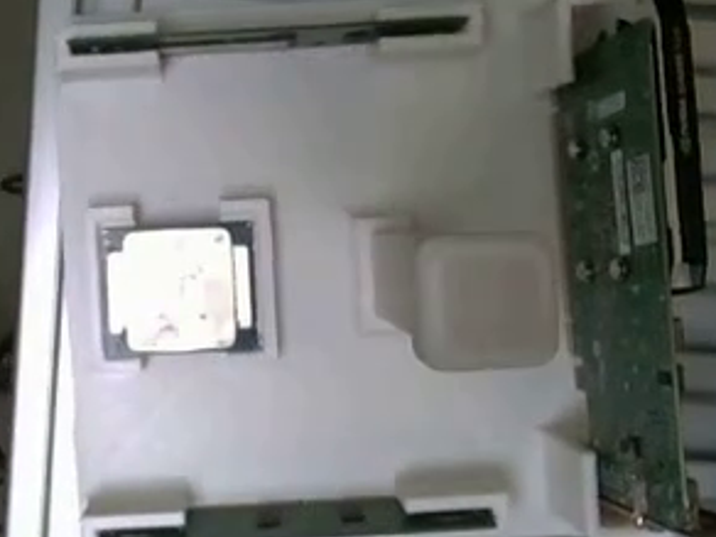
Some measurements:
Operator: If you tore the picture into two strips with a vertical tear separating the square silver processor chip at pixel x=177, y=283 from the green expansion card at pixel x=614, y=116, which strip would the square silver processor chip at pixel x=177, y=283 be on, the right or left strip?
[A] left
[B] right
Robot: [A]
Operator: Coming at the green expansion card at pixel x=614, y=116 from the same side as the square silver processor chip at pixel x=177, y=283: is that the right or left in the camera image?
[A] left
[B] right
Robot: [A]
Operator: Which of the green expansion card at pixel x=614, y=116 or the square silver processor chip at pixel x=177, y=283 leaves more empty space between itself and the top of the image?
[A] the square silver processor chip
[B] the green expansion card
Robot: [A]
